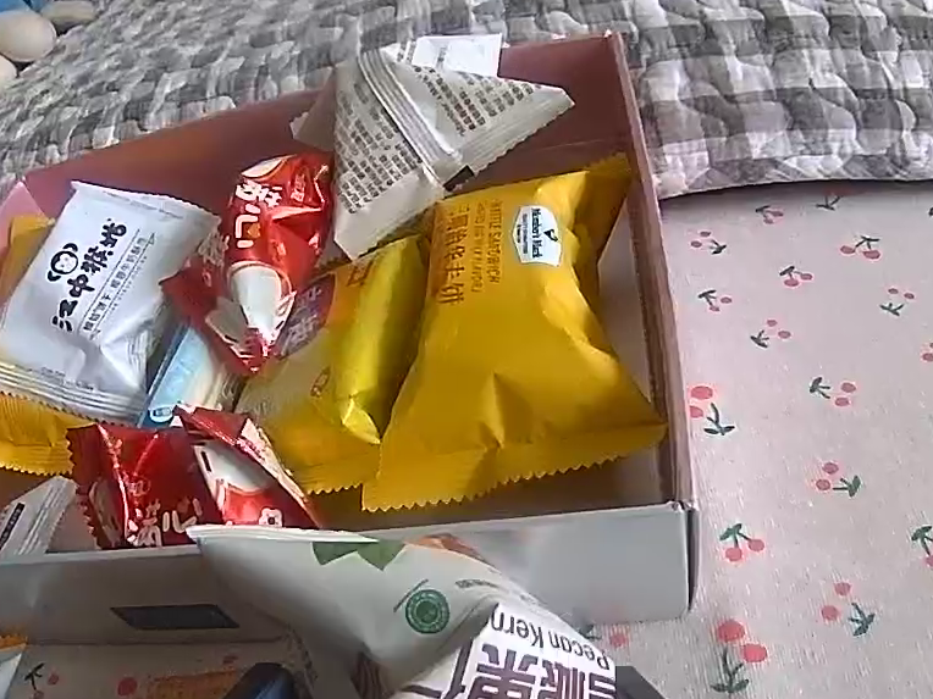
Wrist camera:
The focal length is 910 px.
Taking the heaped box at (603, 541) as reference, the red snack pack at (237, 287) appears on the left side in the photo.
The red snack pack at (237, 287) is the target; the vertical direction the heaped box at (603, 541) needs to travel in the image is up.
